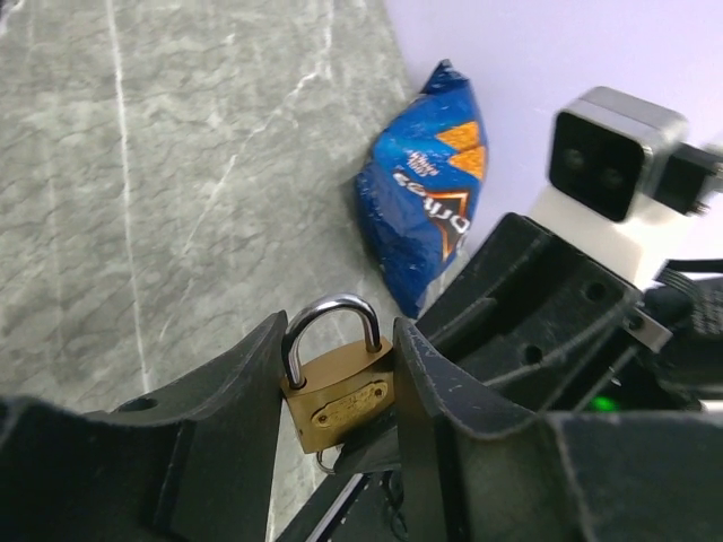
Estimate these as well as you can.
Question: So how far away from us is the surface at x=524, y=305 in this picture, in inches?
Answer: 7.3 in

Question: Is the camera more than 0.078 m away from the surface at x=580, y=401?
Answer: Yes

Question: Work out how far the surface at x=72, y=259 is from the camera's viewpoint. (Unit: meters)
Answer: 0.241 m

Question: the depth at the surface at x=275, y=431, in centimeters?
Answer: 12.1 cm

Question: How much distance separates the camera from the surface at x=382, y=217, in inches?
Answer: 16.6 in

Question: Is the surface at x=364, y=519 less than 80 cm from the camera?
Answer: Yes

